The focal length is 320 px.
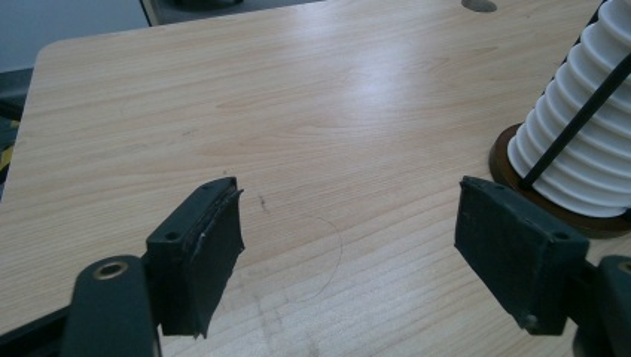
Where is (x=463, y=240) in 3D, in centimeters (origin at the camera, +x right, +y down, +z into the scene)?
(4.9, 2.0, 10.6)

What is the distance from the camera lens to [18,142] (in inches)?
10.15

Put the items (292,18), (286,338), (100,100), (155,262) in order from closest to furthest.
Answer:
(155,262), (286,338), (100,100), (292,18)

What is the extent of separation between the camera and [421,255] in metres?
0.205

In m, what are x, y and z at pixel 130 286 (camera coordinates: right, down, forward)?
(-0.034, 0.020, 0.059)

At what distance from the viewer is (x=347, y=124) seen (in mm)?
282

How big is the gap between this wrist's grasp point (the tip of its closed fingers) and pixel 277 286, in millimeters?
100

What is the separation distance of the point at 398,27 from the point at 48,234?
0.403m

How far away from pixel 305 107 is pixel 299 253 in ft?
0.472

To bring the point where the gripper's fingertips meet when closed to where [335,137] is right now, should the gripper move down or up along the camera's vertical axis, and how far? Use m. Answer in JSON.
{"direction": "up", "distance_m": 0.042}

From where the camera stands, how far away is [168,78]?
1.045 feet

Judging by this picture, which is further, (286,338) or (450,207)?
(450,207)

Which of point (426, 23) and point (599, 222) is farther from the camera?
point (426, 23)

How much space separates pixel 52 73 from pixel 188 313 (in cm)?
36.7

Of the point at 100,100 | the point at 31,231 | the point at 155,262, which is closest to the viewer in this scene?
the point at 155,262

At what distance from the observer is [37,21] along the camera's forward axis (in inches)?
42.05

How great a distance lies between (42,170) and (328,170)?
21.5cm

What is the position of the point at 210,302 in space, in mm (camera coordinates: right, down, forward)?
(-25, 30, 77)

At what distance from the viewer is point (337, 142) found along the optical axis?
0.267 metres

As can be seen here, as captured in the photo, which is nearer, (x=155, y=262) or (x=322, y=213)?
(x=155, y=262)

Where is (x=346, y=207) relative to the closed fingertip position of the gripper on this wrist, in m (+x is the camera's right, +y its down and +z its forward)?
(0.012, 0.013, 0.113)

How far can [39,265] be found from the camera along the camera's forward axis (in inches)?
7.63

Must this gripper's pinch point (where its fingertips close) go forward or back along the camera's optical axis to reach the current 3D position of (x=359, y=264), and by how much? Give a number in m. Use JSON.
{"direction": "forward", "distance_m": 0.086}

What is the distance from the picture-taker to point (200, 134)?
10.59 inches

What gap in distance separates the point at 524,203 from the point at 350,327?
12.4cm

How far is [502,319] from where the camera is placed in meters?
0.180

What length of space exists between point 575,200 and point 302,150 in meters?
0.190
